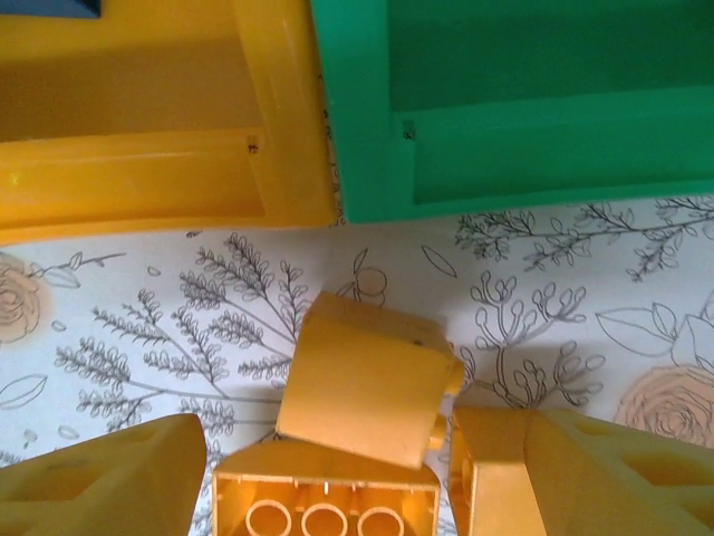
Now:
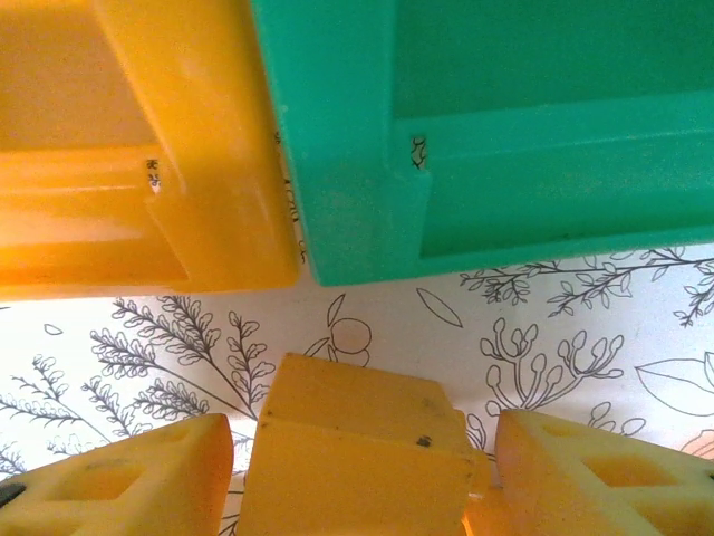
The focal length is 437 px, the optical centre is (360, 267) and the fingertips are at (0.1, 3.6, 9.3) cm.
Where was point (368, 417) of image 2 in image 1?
[380, 327]
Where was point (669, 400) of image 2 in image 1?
[624, 342]
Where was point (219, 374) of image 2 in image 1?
[271, 309]
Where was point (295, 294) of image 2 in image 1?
[329, 247]
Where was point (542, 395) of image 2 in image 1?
[520, 334]
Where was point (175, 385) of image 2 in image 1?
[239, 316]
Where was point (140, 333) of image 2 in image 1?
[215, 275]
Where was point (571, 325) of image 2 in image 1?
[543, 278]
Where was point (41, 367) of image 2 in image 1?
[144, 299]
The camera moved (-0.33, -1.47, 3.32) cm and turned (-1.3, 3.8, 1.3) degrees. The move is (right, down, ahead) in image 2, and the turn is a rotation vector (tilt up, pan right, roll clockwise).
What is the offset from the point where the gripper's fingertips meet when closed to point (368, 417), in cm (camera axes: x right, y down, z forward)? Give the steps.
In image 1: (380, 327)
Lens distortion: small
Without the rotation = (380, 327) rotated by (1.3, -3.8, -1.3) degrees = (352, 317)
Parallax in y = 317 - 417 = -100 px
Pixels from centre = 317 - 267 = 50 px
Depth = (focal length * move down - pixels from centre * move ahead) / parallax = (437 * (-1.47) - 50 * 3.32) / (-100) = (-642.39 - 166) / (-100) = -808.39 / (-100) = 8.1 cm
Right of the camera = (x - centre x) * depth / focal length = (368 - 360) * 8.1 / 437 = 0.1 cm
Down from the camera = (y - centre y) * depth / focal length = (417 - 267) * 8.1 / 437 = 2.8 cm
Offset = (right, down, depth) - fingertips = (0.1, 2.8, 8.1) - (0.1, 3.6, 9.3) = (0.0, -0.8, -1.2) cm
Would closing now pinch that exact spot? maybe
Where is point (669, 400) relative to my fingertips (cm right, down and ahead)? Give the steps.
In image 1: (624, 342)
Lens distortion: small
Without the rotation = (624, 342) rotated by (1.3, -3.8, -1.3) degrees = (587, 324)
Parallax in x = 587 - 669 = -82 px
Pixels from centre = 587 - 360 = 227 px
Depth = (focal length * move right - pixels from centre * move ahead) / parallax = (437 * (-0.33) - 227 * 3.32) / (-82) = (-144.21 - 753.64) / (-82) = -897.85 / (-82) = 10.9 cm
Right of the camera = (x - centre x) * depth / focal length = (669 - 360) * 10.9 / 437 = 7.7 cm
Down from the camera = (y - centre y) * depth / focal length = (400 - 267) * 10.9 / 437 = 3.3 cm
Offset = (right, down, depth) - fingertips = (7.7, 3.3, 10.9) - (0.1, 3.6, 9.3) = (7.6, -0.3, 1.6) cm
Would closing now pinch that exact spot? no
